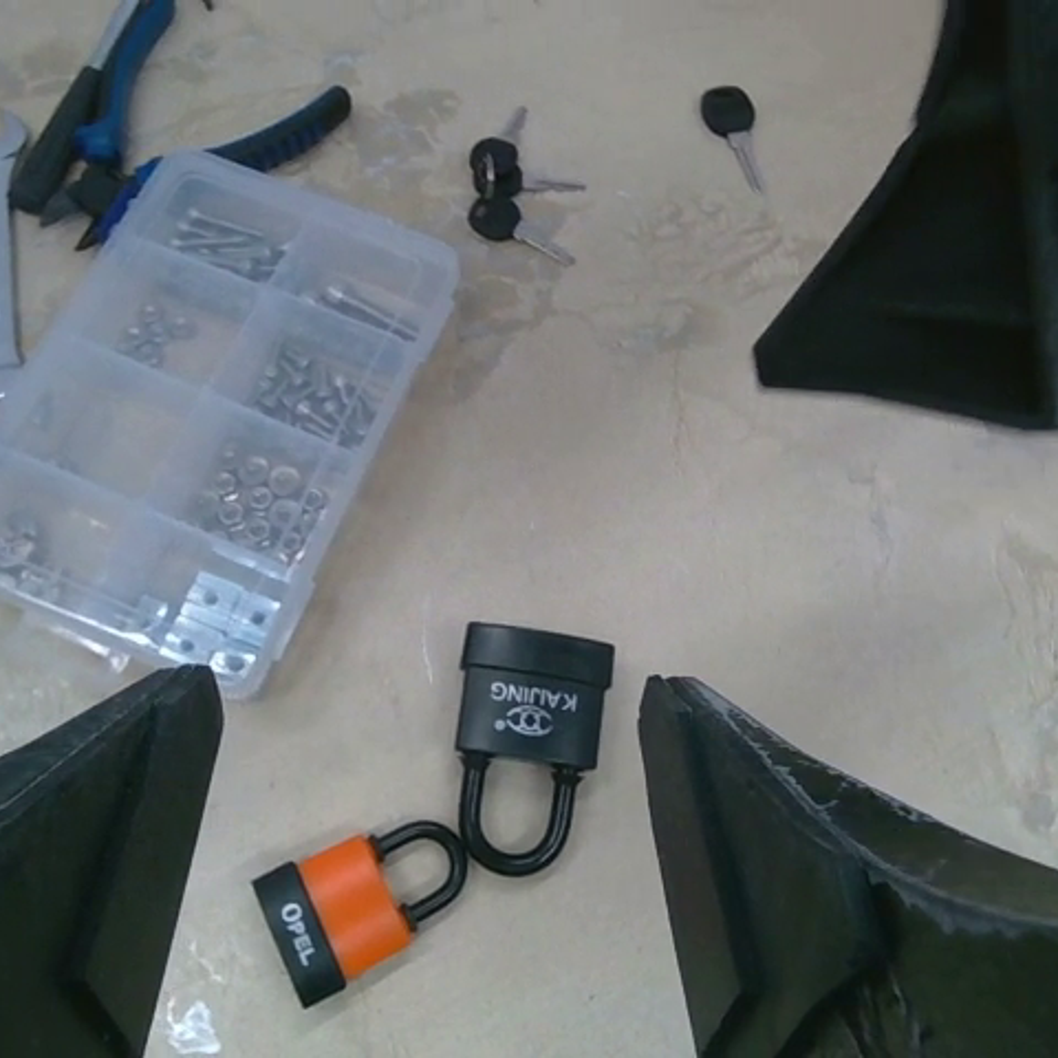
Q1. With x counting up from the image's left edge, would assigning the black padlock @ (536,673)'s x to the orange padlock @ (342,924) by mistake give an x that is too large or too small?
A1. Too large.

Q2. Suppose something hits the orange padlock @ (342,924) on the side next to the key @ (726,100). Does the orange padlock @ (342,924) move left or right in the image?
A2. Left.

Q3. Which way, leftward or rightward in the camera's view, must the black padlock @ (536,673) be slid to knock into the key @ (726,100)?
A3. Rightward.

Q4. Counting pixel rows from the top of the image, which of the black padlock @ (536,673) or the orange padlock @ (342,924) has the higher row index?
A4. The orange padlock.

